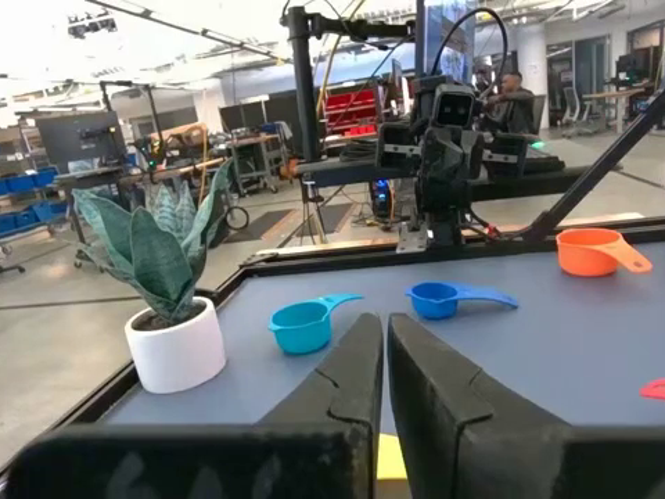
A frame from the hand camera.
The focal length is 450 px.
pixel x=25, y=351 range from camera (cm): 297.5
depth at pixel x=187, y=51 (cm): 505.5
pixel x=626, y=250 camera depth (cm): 54.2
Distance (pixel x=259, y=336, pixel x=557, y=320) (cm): 36.3
